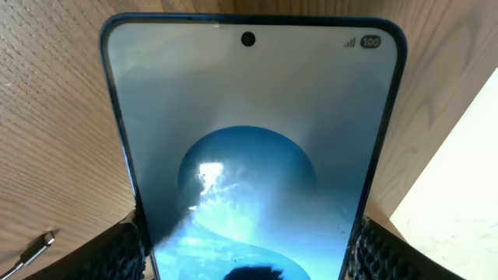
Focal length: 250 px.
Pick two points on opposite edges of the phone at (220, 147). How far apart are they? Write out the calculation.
True size ≈ 7.5 cm
Opposite edges: (122, 146), (380, 149)
Size in pixels = sqrt((380 - 122)^2 + (149 - 146)^2) = 258 px
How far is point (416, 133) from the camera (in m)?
0.375
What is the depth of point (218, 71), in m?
0.064
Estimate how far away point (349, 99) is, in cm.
6.5
